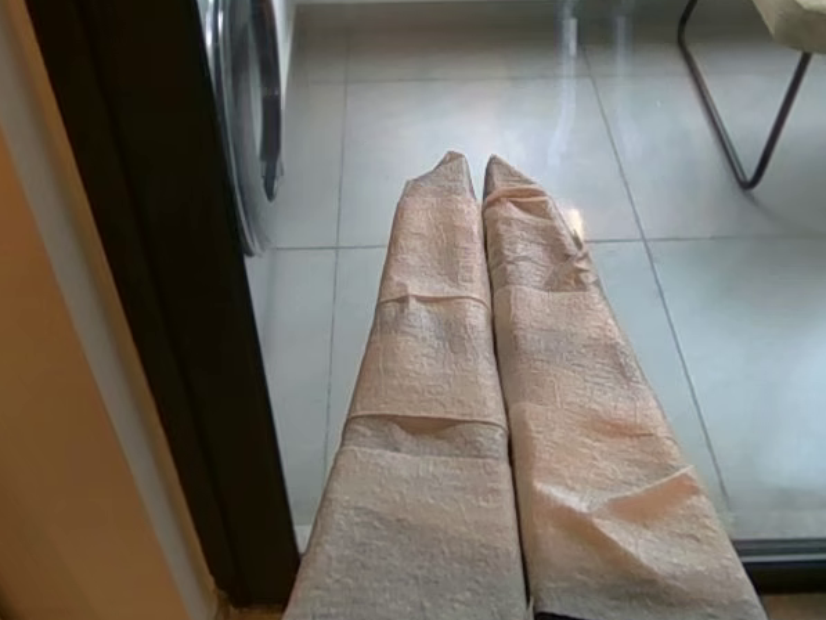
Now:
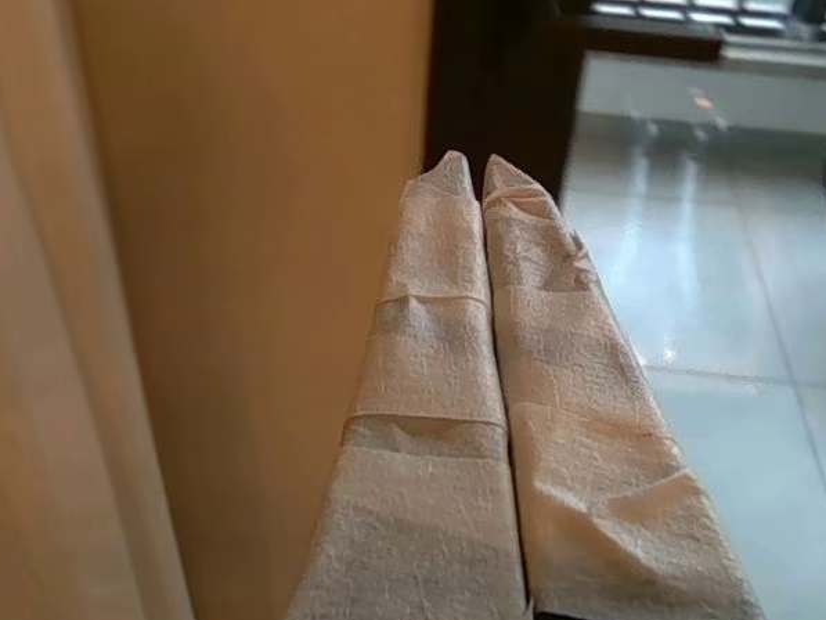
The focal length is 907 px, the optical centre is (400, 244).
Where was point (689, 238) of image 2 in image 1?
[543, 114]
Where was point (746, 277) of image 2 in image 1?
[598, 143]
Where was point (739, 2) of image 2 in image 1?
out of view
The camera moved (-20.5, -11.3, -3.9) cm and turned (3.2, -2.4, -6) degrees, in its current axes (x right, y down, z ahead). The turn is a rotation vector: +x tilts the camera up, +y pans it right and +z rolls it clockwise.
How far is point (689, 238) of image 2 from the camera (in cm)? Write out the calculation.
Same point in image 1: (543, 114)
Lens distortion: small
Corrected for the turn = (543, 114) rotated by (-3.2, 2.4, 6) degrees = (591, 182)
Shift in x = 591 - 689 = -98 px
Pixels from centre = 591 - 400 = 191 px
Depth = (focal length · move right - pixels from centre · move ahead) / shift = (907 · (-20.5) - 191 · (-3.9)) / (-98) = (-18593.5 - (-744.9)) / (-98) = -17848.6 / (-98) = 182.1 cm
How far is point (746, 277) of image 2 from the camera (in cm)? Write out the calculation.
Same point in image 1: (598, 143)
Lens distortion: small
Corrected for the turn = (598, 143) rotated by (-3.2, 2.4, 6) degrees = (644, 216)
Shift in x = 644 - 746 = -102 px
Pixels from centre = 644 - 400 = 244 px
Depth = (focal length · move right - pixels from centre · move ahead) / shift = (907 · (-20.5) - 244 · (-3.9)) / (-102) = (-18593.5 - (-951.6)) / (-102) = -17641.9 / (-102) = 173.0 cm
